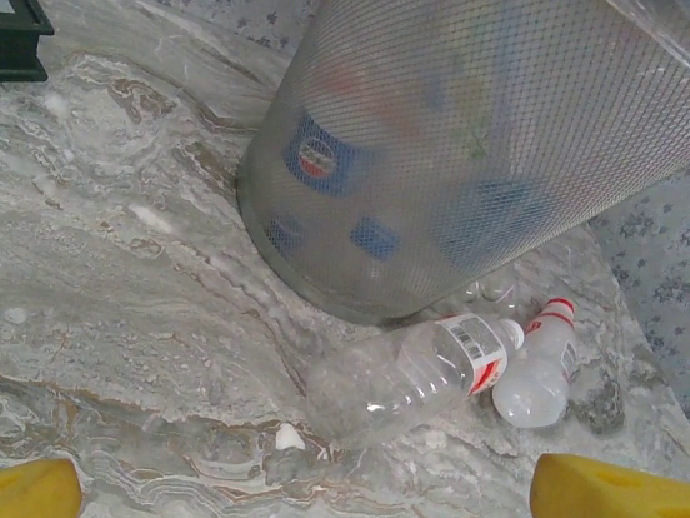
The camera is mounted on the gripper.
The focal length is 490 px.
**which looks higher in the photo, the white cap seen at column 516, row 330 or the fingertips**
The white cap seen at column 516, row 330 is higher in the photo.

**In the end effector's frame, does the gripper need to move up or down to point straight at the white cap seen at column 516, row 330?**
It's down.

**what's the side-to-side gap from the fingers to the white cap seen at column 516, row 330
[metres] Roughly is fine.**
Estimate: 0.19 metres right.

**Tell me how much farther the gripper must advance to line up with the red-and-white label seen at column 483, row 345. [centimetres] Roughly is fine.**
25 centimetres forward.

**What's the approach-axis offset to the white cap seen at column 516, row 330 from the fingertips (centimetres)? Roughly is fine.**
Estimated 31 centimetres.

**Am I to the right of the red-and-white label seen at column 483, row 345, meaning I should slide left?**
no

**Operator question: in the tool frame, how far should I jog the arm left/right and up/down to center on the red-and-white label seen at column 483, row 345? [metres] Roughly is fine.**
Move 0.14 metres right and 0.12 metres down.

